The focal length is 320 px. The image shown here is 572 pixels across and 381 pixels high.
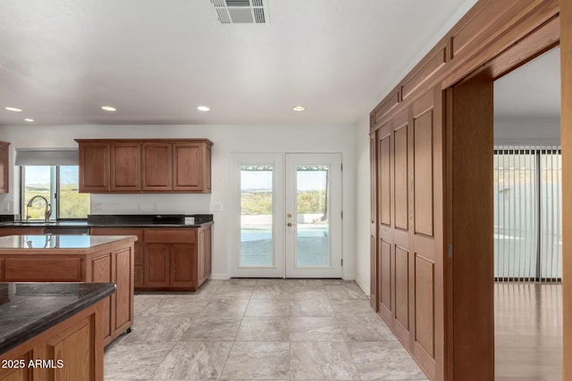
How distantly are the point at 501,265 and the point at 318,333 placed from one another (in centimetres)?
369

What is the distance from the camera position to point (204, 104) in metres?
3.99

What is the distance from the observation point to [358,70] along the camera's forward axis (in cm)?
290

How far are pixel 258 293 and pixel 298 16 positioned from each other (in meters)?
3.47

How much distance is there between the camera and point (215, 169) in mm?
5141

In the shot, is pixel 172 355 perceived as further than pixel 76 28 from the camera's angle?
Yes

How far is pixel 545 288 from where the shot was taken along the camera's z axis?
4676 millimetres

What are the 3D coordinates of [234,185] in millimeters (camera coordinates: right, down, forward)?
(-827, -86, 5148)

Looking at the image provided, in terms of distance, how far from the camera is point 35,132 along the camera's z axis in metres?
5.11

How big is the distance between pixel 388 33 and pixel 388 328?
105 inches

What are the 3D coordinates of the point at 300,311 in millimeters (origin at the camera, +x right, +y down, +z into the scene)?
(168, 1384, 3645)

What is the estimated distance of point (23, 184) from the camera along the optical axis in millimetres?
5180

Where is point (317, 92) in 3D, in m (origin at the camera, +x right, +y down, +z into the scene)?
(0.35, -1.07, 3.50)

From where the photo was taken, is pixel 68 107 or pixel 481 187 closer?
pixel 481 187

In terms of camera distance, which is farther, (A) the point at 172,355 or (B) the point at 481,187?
(A) the point at 172,355

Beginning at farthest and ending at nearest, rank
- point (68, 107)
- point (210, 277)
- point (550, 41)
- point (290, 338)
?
point (210, 277), point (68, 107), point (290, 338), point (550, 41)

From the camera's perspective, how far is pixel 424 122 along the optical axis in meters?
2.39

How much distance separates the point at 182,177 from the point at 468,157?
149 inches

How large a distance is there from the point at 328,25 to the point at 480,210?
157cm

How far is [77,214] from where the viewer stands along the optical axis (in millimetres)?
5160

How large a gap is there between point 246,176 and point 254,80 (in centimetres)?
222

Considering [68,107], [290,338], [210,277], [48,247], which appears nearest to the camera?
[48,247]

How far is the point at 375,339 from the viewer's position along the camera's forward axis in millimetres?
2941
